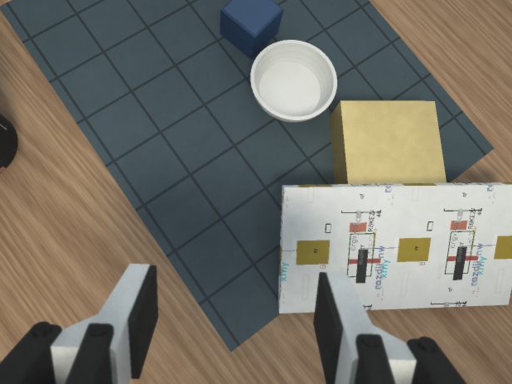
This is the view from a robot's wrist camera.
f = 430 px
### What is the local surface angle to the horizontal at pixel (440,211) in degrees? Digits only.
29

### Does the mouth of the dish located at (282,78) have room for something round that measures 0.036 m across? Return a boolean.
true

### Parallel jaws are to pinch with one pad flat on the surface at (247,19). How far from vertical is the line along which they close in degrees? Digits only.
0

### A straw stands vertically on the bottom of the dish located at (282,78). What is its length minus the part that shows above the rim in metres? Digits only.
0.017

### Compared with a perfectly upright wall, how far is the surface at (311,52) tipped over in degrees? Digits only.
15

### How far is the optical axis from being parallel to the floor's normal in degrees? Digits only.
14

